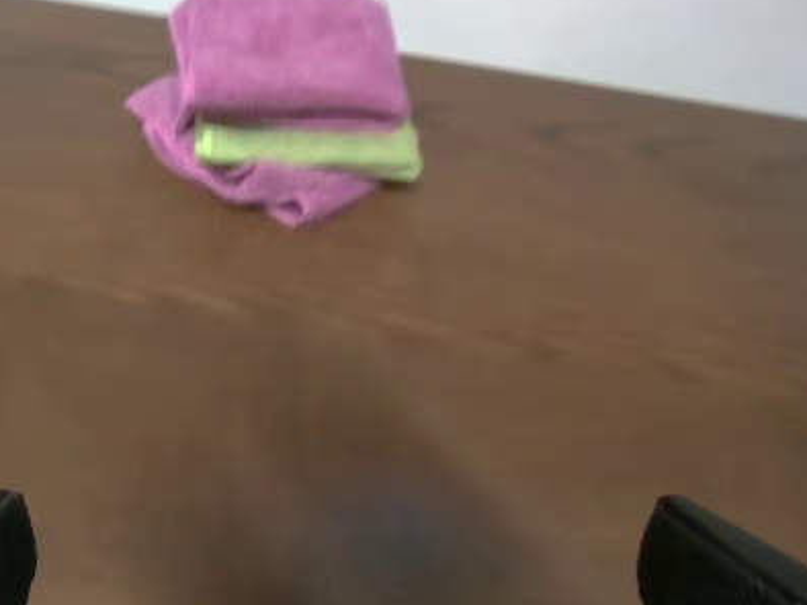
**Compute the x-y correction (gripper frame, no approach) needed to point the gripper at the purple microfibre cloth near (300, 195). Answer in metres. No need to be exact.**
0.02 m to the left / 0.06 m down

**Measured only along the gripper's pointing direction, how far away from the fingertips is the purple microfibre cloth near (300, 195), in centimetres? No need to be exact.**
34 cm

